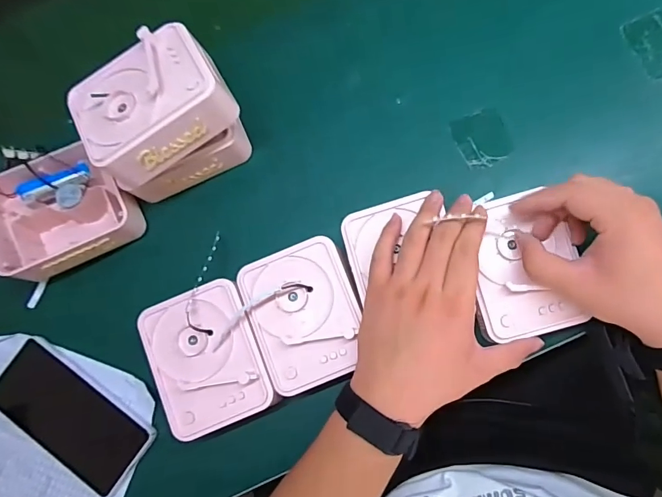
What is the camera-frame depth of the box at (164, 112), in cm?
38.0
